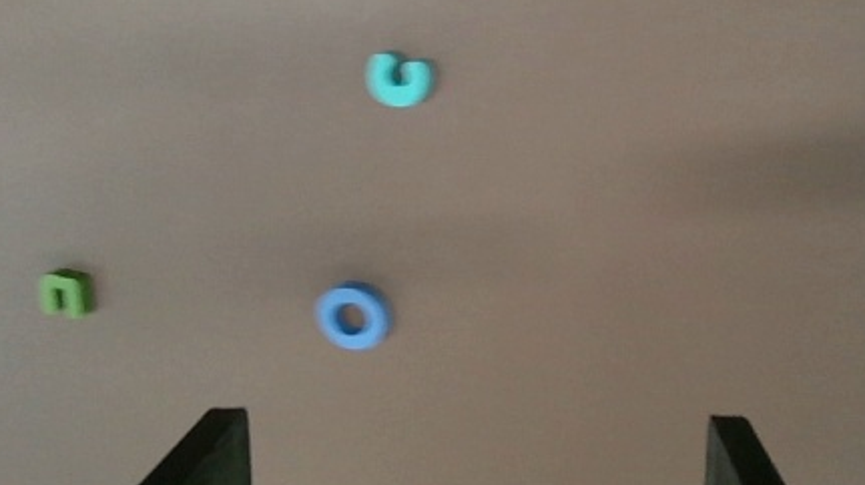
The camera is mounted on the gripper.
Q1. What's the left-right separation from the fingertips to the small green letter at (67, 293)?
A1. 22.7 centimetres left

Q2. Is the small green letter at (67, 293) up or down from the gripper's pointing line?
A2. down

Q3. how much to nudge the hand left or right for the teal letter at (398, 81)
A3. 4.5 centimetres left

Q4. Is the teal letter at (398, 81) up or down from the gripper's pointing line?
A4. up

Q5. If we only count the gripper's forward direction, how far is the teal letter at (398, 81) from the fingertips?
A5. 17.6 centimetres

